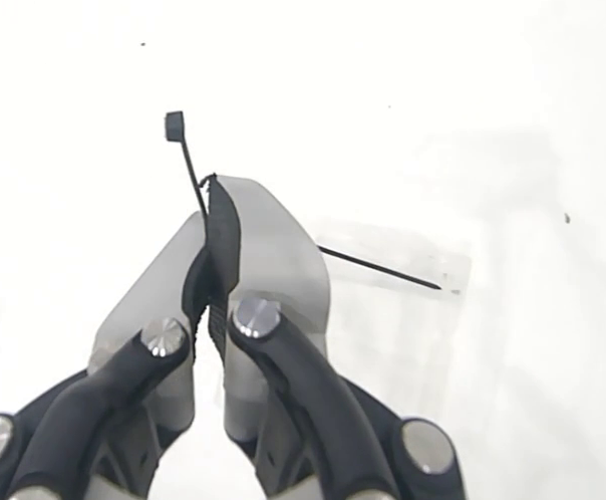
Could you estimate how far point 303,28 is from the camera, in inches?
It's roughly 9.6 inches from the lens.

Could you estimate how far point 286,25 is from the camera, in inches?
It's about 9.6 inches away.

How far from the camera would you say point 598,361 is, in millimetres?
The depth is 226 millimetres.

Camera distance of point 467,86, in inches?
About 9.1 inches.

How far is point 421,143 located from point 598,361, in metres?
The distance is about 0.120 metres.

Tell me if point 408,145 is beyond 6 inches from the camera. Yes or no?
Yes.

